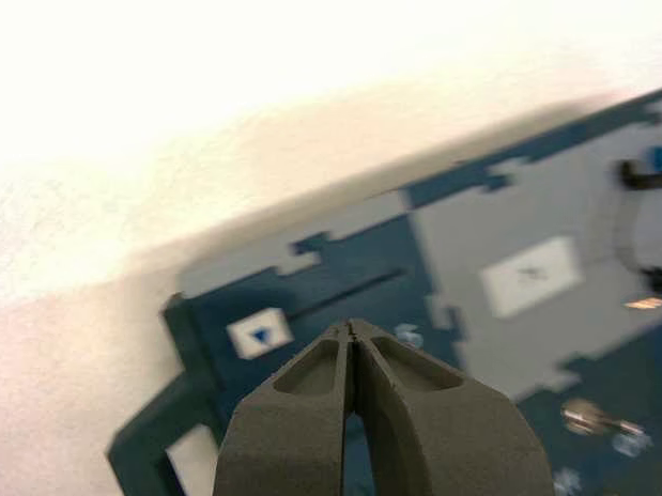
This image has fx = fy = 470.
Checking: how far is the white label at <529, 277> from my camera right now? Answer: 21.8 centimetres.
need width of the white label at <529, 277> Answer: 2.6 centimetres.
